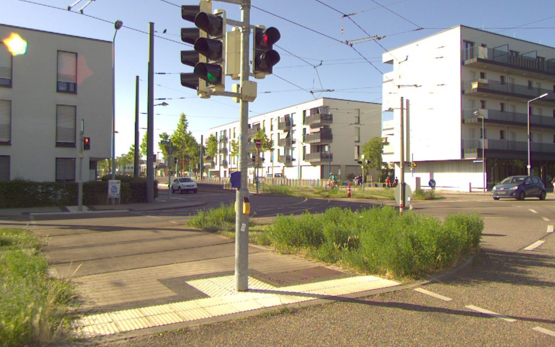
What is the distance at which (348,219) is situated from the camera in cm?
857

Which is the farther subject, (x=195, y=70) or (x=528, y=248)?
(x=528, y=248)

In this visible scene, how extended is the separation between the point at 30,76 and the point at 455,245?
900 inches

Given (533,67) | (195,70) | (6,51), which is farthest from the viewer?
(533,67)

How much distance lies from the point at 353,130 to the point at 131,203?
53650 millimetres

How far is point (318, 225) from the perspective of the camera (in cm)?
776

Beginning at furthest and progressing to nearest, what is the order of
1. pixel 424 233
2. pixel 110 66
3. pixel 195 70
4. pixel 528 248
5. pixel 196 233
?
1. pixel 110 66
2. pixel 196 233
3. pixel 528 248
4. pixel 424 233
5. pixel 195 70

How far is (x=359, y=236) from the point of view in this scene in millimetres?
6957

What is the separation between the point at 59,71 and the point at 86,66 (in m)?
1.52

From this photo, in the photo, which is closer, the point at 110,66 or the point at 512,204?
the point at 512,204

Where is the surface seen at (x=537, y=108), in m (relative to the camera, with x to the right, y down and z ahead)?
(30.57, -7.41, 50.84)

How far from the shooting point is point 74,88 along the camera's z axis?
74.3 feet

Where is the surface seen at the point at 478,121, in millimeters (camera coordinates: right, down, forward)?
(21120, -5277, 45287)

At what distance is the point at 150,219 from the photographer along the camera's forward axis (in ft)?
42.5

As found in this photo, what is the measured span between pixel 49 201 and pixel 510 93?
149 ft

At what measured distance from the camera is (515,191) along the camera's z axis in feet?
86.0

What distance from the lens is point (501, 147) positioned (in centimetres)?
4433

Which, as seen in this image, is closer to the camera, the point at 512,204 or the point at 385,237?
the point at 385,237

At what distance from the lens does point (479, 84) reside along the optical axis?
1686 inches

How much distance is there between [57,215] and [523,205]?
17.7 metres

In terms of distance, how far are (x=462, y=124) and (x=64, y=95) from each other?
123ft

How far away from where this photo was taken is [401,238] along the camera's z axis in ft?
19.9

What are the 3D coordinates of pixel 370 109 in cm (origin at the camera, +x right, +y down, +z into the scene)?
(1545, -1038, 7043)
